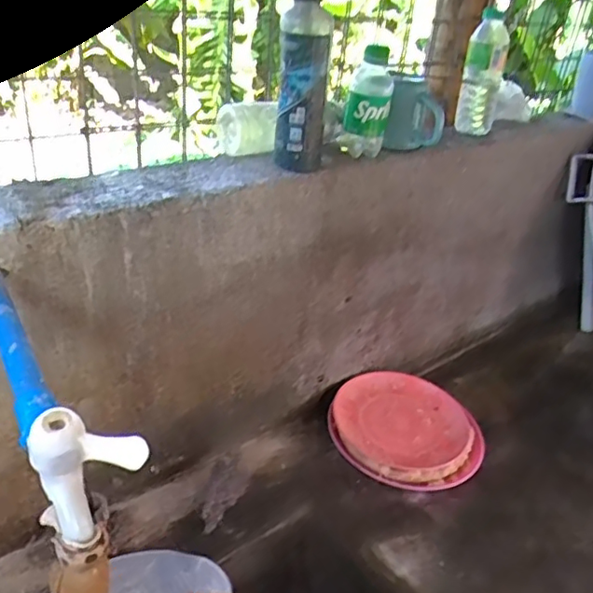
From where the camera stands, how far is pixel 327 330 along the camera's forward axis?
0.805 meters

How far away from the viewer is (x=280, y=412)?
32.77 inches

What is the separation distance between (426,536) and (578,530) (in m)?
0.193

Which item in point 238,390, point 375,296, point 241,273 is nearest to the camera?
point 241,273

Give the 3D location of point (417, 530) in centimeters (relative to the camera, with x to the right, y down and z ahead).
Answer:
(15.0, 29.2, 72.3)

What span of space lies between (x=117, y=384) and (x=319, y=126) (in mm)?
355

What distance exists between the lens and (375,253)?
792 millimetres

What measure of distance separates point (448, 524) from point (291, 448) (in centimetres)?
22.7

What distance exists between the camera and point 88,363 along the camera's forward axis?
59.5 centimetres

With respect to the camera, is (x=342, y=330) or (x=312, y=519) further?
(x=342, y=330)

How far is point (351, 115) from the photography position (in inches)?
27.07

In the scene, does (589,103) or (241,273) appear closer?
(241,273)

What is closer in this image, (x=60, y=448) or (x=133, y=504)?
(x=60, y=448)

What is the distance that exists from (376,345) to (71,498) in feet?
2.021

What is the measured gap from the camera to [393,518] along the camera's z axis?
73.2cm

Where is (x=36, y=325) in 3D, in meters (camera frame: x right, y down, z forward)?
(-0.241, 0.027, 0.539)

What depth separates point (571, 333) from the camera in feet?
3.748

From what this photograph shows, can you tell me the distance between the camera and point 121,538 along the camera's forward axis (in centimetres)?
67.3

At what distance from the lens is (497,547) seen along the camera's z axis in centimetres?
71.7

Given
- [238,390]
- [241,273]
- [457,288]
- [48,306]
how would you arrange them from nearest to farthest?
[48,306], [241,273], [238,390], [457,288]

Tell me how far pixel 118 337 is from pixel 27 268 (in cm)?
13.0

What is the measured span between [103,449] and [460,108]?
2.353 ft

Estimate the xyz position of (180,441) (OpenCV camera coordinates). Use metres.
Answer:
(-0.144, 0.180, 0.721)
